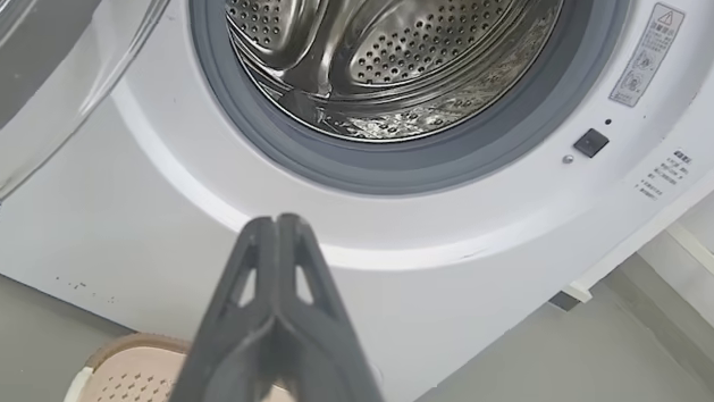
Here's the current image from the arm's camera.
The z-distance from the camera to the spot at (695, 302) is 1.829 meters.
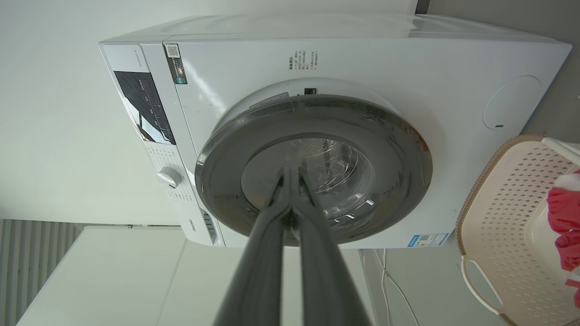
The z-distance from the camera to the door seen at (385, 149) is 0.401 meters.
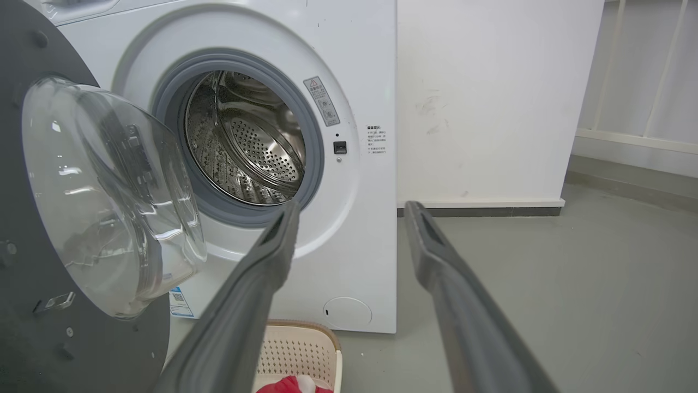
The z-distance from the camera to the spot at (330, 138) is 0.475 meters.
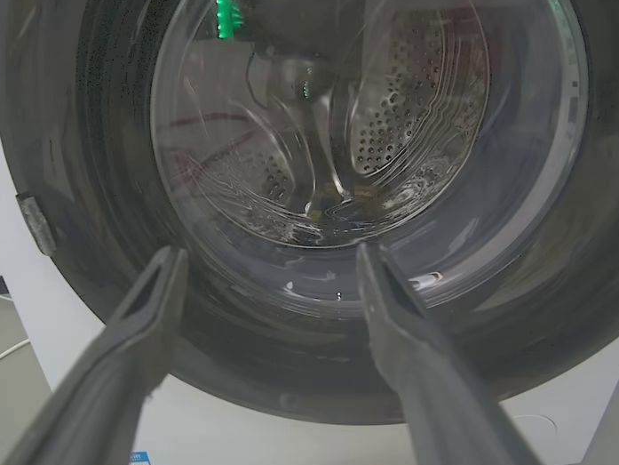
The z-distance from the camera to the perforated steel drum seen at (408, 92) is 0.380 meters.
